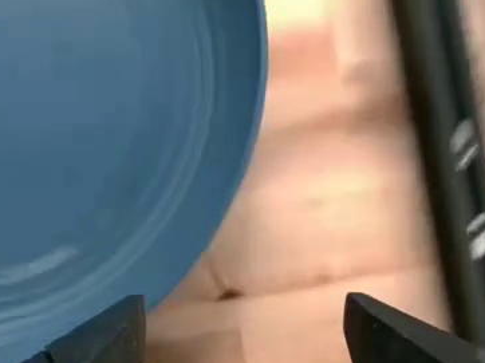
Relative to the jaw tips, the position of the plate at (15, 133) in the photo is higher.
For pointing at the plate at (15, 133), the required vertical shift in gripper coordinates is up.
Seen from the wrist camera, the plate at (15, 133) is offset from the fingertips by 10cm to the left.
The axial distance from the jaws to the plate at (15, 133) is 10cm.
